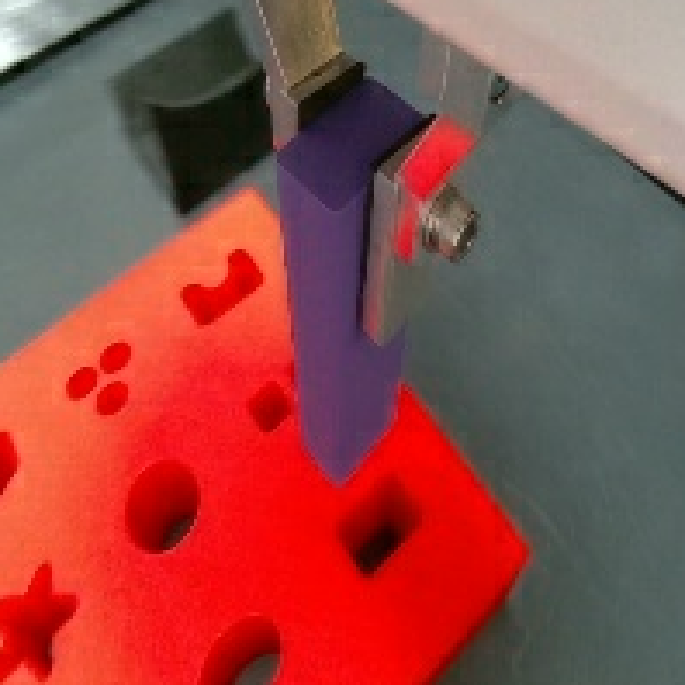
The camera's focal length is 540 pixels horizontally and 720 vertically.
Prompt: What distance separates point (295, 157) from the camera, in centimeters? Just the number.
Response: 12.3

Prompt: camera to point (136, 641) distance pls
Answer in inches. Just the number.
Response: 8.7

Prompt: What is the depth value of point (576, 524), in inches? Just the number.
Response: 11.5

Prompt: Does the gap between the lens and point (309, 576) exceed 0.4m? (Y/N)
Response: N

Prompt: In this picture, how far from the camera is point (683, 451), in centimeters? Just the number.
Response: 31.0

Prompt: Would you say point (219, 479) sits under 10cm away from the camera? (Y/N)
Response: N

